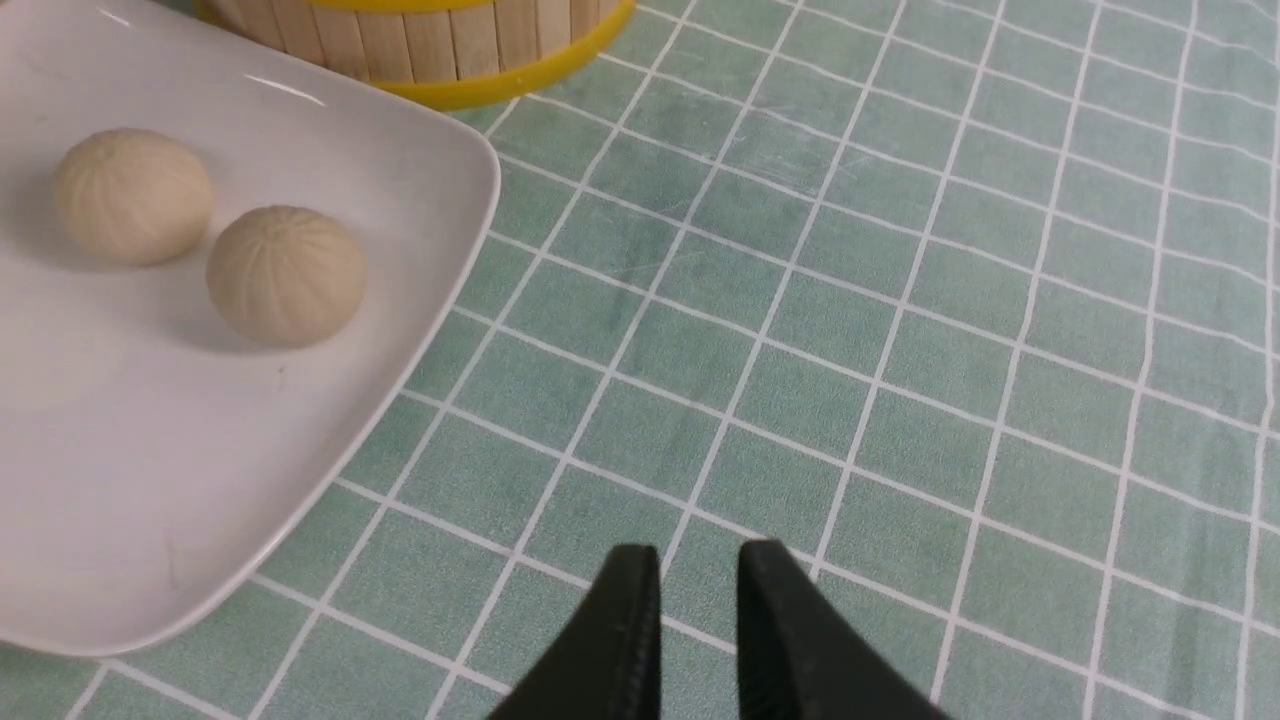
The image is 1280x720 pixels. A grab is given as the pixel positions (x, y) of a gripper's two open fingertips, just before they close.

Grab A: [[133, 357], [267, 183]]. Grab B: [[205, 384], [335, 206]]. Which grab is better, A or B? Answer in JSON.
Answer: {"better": "B", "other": "slips"}

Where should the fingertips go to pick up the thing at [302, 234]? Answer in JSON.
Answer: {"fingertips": [[192, 335], [395, 259]]}

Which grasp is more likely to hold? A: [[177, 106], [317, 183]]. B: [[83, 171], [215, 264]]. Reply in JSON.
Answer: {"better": "B", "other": "misses"}

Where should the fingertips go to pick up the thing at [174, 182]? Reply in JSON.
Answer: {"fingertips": [[86, 296], [213, 145]]}

